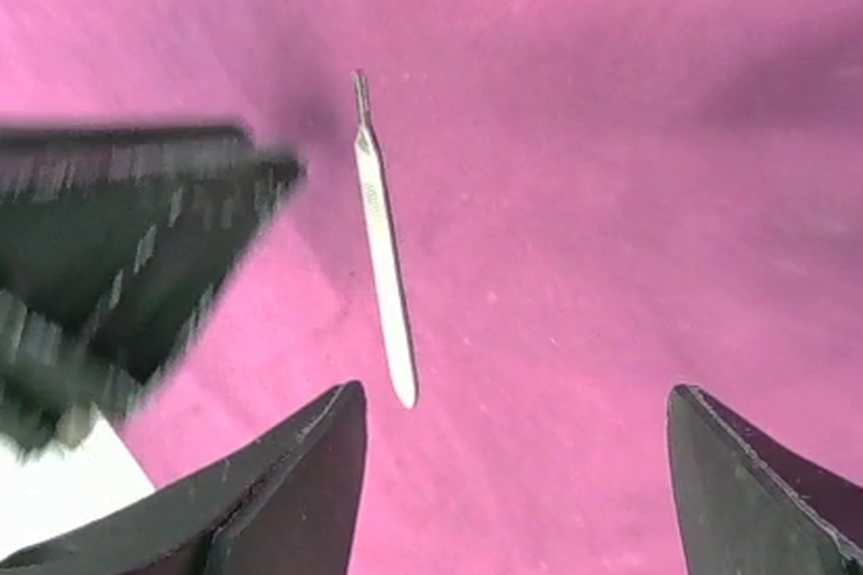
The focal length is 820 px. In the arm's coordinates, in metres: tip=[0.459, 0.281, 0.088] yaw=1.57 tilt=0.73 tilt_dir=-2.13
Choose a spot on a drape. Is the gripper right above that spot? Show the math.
Drape: at (778, 107)
Where the gripper would land: (687, 273)
Error right in the picture ≈ 0.017 m
Error up in the picture ≈ 0.043 m
Picture right, in the arm's axes = (cos(yaw), sin(yaw)) = (cos(1.57), sin(1.57)) = (0.001, 1.000)
Picture up, in the arm's axes = (-sin(yaw), cos(yaw)) = (-1.000, 0.001)
Move = error right × picture right + error up × picture up = 0.017 × (0.001, 1.000) + 0.043 × (-1.000, 0.001) = (-0.043, 0.017) m
Goal = tip + move = (0.459, 0.281) + (-0.043, 0.017) = (0.416, 0.298) m
Distance to move = √((-0.043)² + 0.017²) = 0.046 m
Lined up (within 0.02 m)? 0.046 ≥ 0.02, so no
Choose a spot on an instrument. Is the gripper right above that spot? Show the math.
Instrument: at (386, 273)
Where the gripper would land: (687, 273)
Error right in the picture ≈ -0.105 m
Error up in the picture ≈ -0.033 m
Picture right, in the arm's axes = (cos(yaw), sin(yaw)) = (cos(1.57), sin(1.57)) = (0.001, 1.000)
Picture up, in the arm's axes = (-sin(yaw), cos(yaw)) = (-1.000, 0.001)
Move = error right × picture right + error up × picture up = -0.105 × (0.001, 1.000) + (-0.033) × (-1.000, 0.001) = (0.033, -0.105) m
Goal = tip + move = (0.459, 0.281) + (0.033, -0.105) = (0.492, 0.176) m
Distance to move = √(0.033² + (-0.105)²) = 0.110 m
Lined up (within 0.02 m)? 0.110 ≥ 0.02, so no
